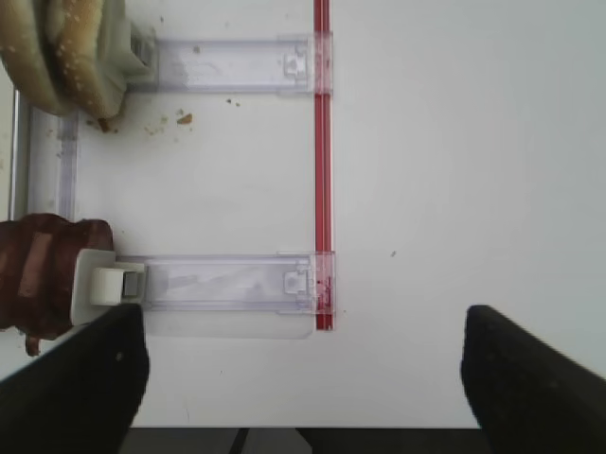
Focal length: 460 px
Say how far the tool tip is from the red strip at (325, 321).
Answer: About 173 millimeters.
